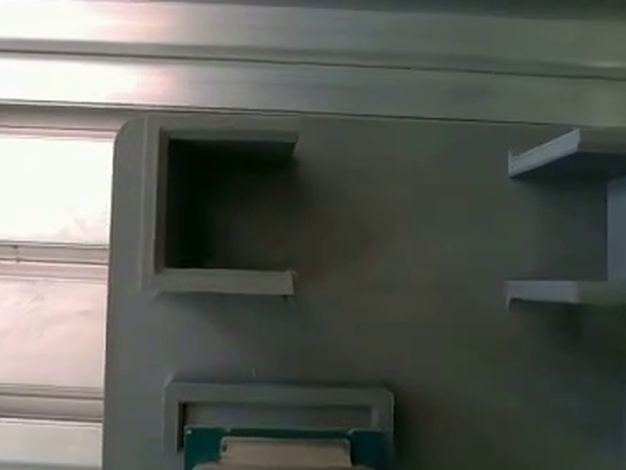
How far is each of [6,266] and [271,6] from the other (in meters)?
0.11

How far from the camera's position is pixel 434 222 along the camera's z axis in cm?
19.1

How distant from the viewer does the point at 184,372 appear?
0.18m

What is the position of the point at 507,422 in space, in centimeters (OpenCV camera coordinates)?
(5.2, 5.1, 19.0)

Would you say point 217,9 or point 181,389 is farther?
point 217,9

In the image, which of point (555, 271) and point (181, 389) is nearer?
point (181, 389)

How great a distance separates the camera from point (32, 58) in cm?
19.0

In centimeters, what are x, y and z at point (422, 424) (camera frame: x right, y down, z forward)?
(2.9, 5.1, 18.8)

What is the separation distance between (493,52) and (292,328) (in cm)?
9.7

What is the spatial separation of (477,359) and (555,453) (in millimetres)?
33

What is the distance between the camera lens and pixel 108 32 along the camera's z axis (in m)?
0.19

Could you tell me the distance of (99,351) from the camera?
187 mm

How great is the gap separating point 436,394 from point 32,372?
0.11 metres

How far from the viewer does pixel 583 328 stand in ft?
0.64

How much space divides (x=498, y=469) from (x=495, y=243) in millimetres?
61

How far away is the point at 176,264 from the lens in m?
0.16

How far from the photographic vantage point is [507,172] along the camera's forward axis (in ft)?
0.64

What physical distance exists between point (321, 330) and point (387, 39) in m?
0.09

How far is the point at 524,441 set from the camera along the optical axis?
0.19 meters

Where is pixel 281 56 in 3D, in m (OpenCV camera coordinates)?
(-0.009, -0.051, 0.197)
